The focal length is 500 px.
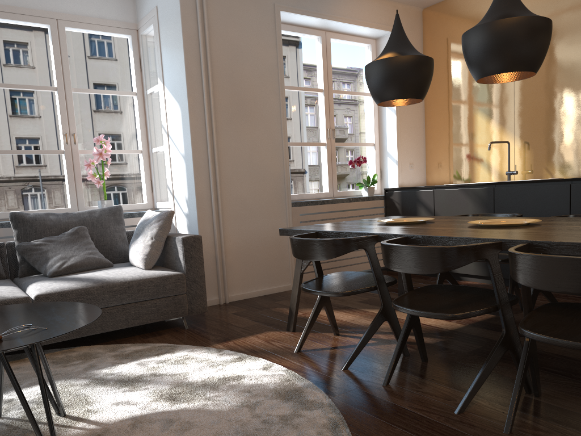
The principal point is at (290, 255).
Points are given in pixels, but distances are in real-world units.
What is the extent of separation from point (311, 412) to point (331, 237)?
3.62 feet

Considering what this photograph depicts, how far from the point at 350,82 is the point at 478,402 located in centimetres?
6091

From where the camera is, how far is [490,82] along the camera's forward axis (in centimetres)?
264

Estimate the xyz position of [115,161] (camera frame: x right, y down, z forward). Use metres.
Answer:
(-17.85, -9.60, 51.16)

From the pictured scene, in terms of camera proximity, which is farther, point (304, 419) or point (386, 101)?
point (386, 101)

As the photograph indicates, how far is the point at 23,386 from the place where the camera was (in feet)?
8.38

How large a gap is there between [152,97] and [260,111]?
25457mm

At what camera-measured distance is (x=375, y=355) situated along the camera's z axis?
274cm

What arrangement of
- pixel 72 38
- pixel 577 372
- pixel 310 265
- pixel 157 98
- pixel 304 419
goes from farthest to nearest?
pixel 72 38
pixel 157 98
pixel 310 265
pixel 577 372
pixel 304 419

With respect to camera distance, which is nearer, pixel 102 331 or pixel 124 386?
pixel 124 386

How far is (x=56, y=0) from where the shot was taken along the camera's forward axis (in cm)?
424

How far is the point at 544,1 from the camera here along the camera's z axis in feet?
14.5

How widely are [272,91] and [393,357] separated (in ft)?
9.50

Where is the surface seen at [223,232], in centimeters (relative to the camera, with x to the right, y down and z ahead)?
(-56, -19, 420)

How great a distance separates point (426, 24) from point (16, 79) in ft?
181

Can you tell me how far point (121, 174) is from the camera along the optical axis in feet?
169

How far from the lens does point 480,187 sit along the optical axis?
4376 millimetres

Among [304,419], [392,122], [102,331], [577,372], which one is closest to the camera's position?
[304,419]

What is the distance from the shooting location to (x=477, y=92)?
504 cm

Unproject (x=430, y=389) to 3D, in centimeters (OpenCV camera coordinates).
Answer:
(63, 60, 224)

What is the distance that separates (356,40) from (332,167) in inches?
53.8

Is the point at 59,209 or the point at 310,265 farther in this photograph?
the point at 310,265

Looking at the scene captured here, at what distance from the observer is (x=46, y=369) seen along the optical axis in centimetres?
205
